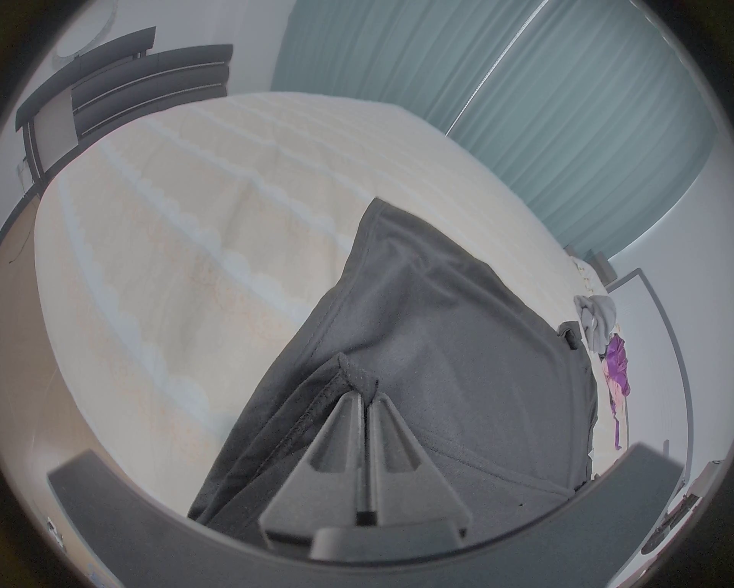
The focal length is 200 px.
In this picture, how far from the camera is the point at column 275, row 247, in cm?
Estimated at 13.5 centimeters.
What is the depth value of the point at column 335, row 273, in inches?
Around 5.8 inches.
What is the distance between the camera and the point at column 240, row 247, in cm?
About 12.4 centimeters.
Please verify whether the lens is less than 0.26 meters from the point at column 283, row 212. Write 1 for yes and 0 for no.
1
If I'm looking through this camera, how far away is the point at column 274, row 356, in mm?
Somewhere near 104 millimeters.
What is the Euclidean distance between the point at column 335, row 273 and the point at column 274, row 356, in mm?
~73 millimeters
